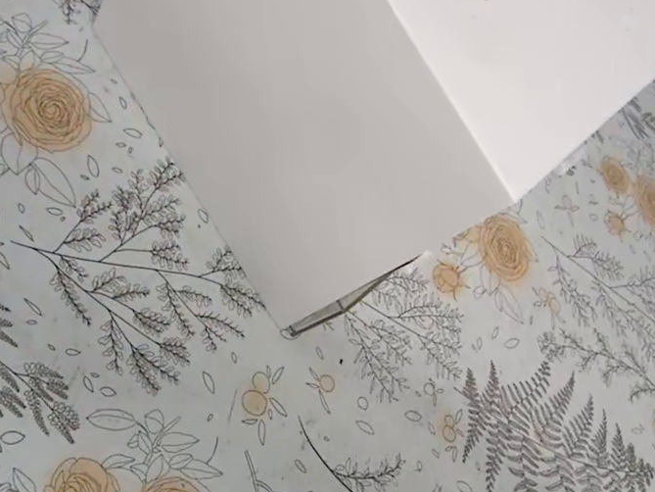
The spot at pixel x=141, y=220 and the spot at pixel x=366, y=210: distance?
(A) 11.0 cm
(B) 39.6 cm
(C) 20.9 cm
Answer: A
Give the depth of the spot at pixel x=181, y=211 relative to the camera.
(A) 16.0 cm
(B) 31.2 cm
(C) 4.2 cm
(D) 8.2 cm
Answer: B
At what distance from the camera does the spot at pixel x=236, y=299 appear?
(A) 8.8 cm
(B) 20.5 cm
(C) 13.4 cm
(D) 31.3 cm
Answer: D
